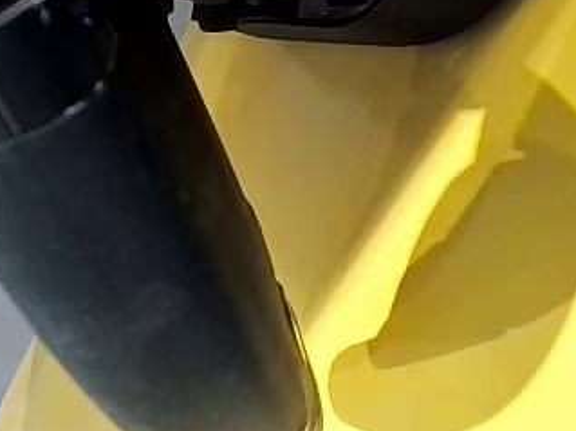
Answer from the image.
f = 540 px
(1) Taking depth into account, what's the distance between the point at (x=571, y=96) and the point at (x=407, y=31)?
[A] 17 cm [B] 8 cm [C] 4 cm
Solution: C
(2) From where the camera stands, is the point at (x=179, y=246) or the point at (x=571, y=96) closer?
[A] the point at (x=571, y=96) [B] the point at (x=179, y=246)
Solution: B
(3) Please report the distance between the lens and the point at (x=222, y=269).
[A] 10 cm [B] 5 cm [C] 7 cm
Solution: C
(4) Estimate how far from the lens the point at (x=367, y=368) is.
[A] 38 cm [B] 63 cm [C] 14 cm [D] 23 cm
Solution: C
